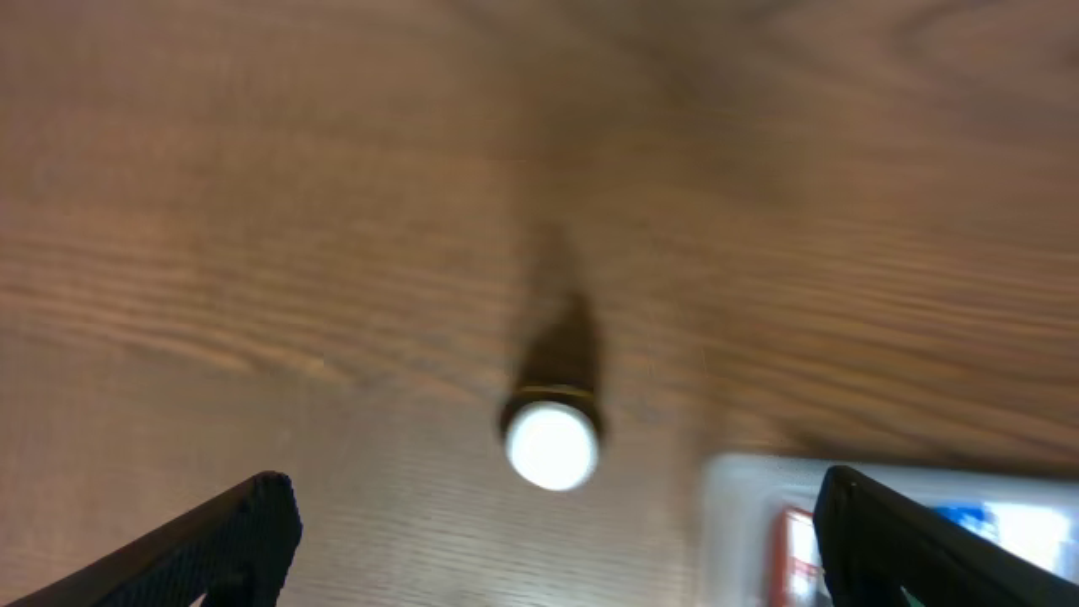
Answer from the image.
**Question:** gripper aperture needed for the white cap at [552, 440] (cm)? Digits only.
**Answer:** 3.4

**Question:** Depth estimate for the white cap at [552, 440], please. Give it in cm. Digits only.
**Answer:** 20.2

